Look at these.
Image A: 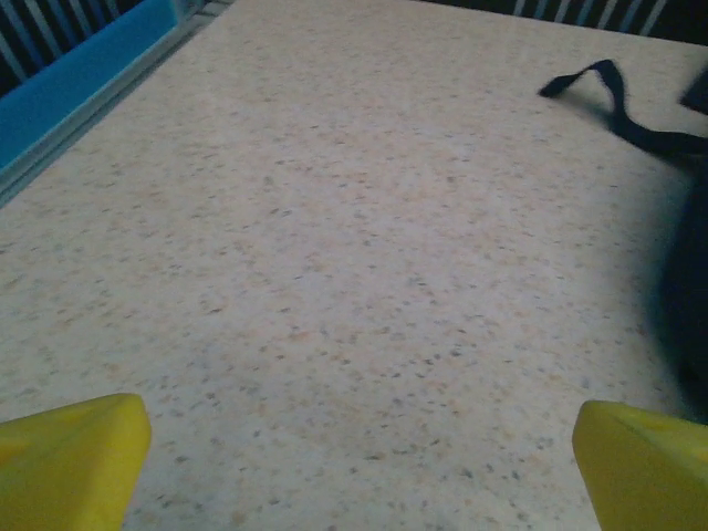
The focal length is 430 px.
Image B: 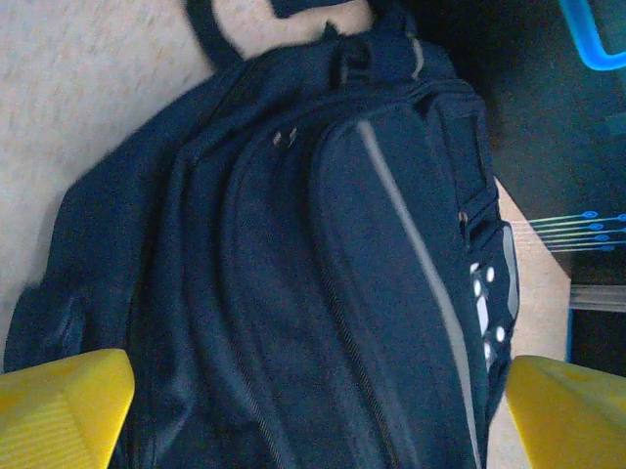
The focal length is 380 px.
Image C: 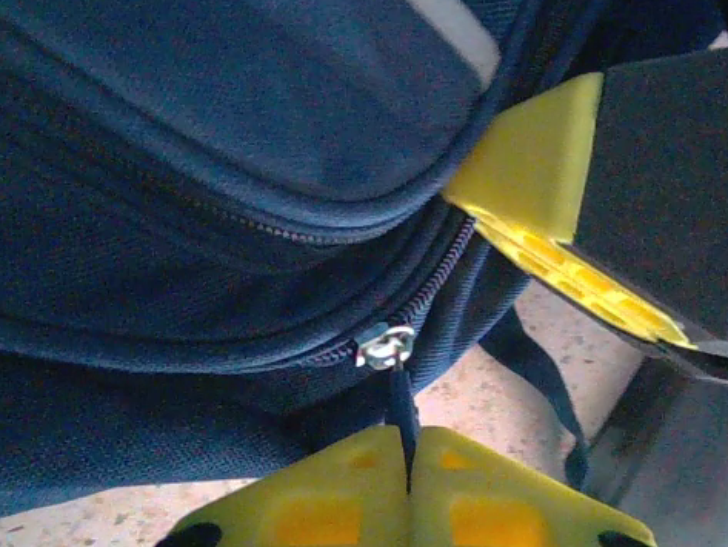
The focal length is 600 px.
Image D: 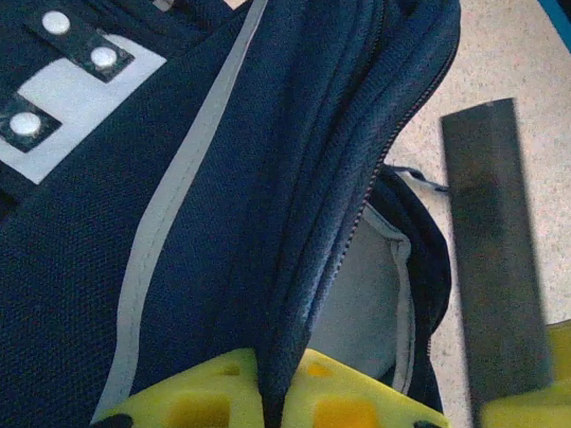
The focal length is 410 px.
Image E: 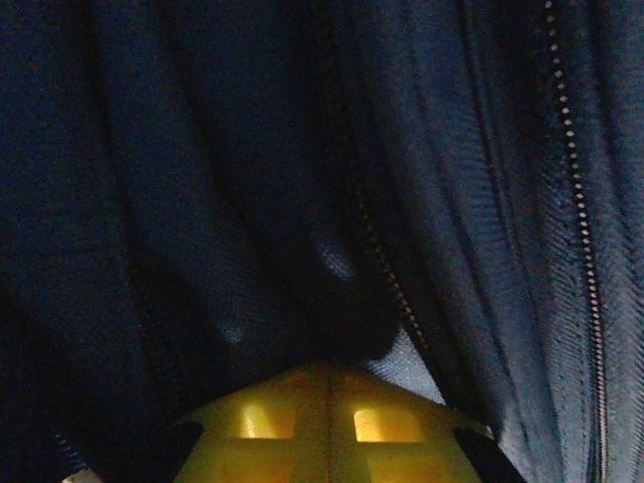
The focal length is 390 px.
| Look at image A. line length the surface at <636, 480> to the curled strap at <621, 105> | 283 mm. |
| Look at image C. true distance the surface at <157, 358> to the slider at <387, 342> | 51 mm. |
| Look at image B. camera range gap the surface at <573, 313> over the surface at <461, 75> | 363 mm. |
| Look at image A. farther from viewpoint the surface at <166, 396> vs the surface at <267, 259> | The surface at <267, 259>. |
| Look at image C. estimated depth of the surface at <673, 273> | 101 mm. |
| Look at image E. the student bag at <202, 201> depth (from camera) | 75 mm. |
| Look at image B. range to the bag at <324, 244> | 158 mm. |
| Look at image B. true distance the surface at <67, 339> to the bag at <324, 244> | 115 mm. |
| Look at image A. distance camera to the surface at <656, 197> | 245 mm. |
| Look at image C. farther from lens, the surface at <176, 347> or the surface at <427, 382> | The surface at <427, 382>. |
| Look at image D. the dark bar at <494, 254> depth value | 144 mm. |
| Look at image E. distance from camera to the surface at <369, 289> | 83 mm. |
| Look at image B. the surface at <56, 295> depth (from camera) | 165 mm. |
